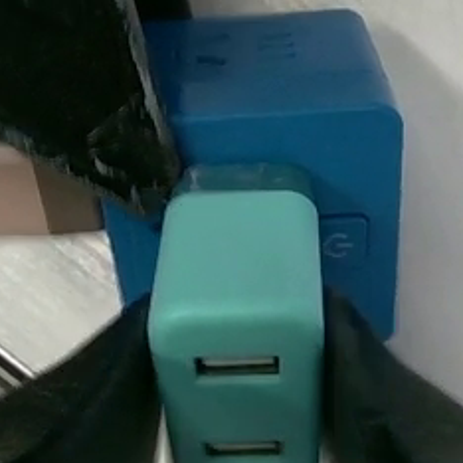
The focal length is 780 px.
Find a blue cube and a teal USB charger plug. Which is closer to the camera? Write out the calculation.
Blue cube: at (281, 88), depth: about 15.3 cm
Teal USB charger plug: at (238, 291), depth: about 12.0 cm
Depths: 12.0 < 15.3
Closer: teal USB charger plug
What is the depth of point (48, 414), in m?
0.089
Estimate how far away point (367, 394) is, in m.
0.096
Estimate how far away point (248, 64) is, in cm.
16.3
